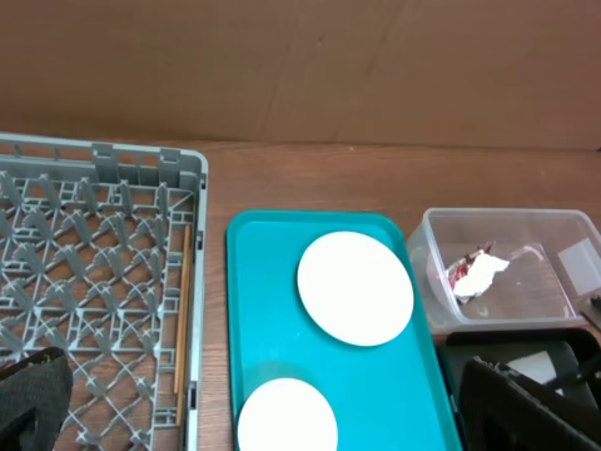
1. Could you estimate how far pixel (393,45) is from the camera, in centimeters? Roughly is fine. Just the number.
62
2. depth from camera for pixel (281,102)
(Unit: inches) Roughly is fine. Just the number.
27
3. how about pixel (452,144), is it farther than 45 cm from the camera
yes
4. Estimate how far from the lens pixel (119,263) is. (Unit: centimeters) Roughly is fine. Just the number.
52
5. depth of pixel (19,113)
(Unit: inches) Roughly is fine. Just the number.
24
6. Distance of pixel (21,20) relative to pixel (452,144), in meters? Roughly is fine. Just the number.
0.79
